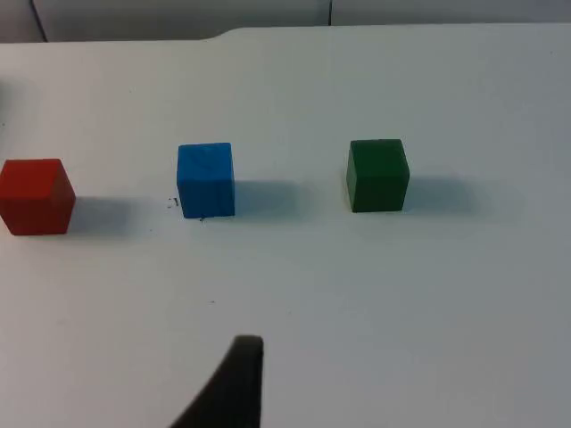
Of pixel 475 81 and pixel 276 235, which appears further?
pixel 475 81

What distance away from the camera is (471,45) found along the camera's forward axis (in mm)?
725

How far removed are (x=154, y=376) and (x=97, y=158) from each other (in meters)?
0.268

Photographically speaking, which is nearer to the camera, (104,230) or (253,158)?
(104,230)

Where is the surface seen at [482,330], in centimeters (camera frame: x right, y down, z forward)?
(15.9, 8.1, 44.1)

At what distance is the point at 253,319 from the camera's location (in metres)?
0.449

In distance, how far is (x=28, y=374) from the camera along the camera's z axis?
0.419 m

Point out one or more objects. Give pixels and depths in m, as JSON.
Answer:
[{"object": "green cube", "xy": [376, 175], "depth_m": 0.488}]

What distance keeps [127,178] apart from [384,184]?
260 mm

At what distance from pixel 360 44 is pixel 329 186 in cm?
27.5

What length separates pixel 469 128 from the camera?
611 mm

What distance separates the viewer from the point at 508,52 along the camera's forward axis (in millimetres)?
713

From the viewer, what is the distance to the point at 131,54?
710 millimetres

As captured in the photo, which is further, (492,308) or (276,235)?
(276,235)

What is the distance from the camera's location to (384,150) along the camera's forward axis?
1.665 feet

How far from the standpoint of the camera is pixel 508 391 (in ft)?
1.336

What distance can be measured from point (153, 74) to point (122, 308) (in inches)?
13.58

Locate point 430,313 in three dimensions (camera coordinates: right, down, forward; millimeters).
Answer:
(121, 70, 453)
